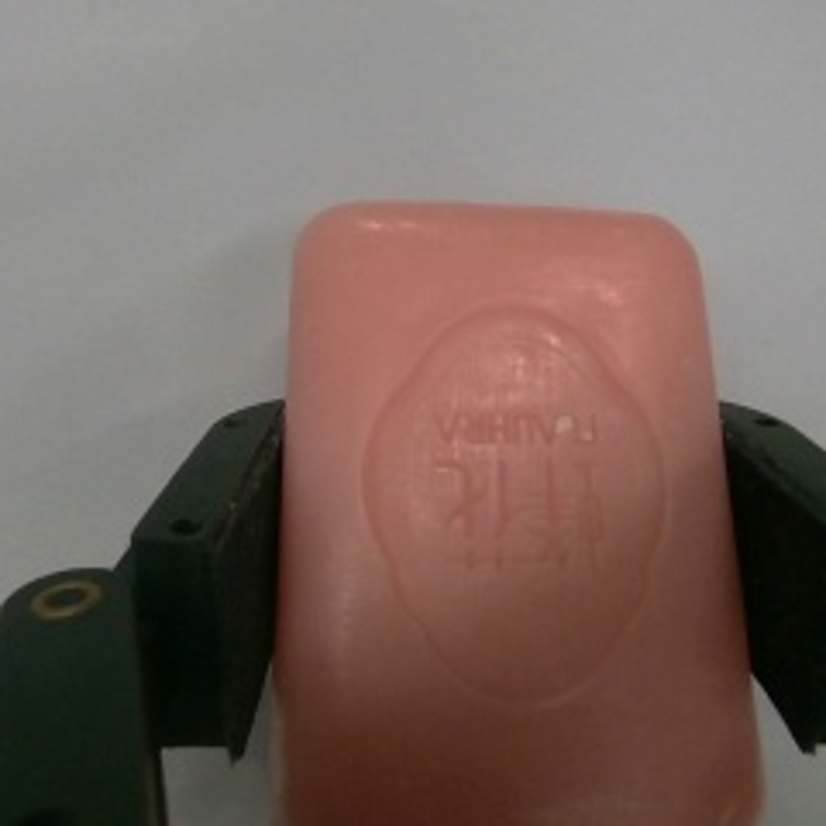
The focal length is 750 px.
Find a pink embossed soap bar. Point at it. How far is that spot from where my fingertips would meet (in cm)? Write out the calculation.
Where the fingertips would meet: at (480, 463), depth ≈ 11.4 cm
Pink embossed soap bar: at (514, 679), depth ≈ 6.8 cm
Forward = object depth - fingertip depth = 6.8 - 11.4 = -4.6 cm
Right of the fingertips ≈ -0.1 cm
Down from the fingertips ≈ 1.7 cm
Distance = sqrt(forward^2 + right^2 + down^2) = sqrt((-4.6)^2 + (-0.1)^2 + 1.7^2) = 4.9 cm
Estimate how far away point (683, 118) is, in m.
0.132
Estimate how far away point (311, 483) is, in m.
0.075
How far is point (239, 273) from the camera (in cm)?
11.9
